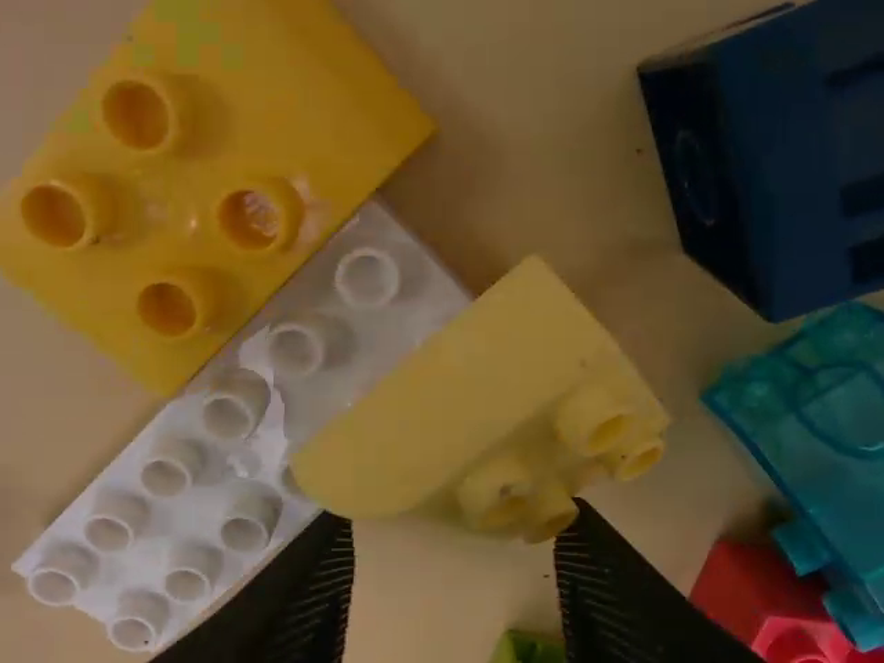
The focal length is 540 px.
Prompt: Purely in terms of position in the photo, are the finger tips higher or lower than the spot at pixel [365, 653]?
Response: Higher.

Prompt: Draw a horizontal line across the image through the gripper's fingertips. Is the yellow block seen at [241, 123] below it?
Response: No.

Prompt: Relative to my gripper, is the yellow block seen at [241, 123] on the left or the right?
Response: Left.

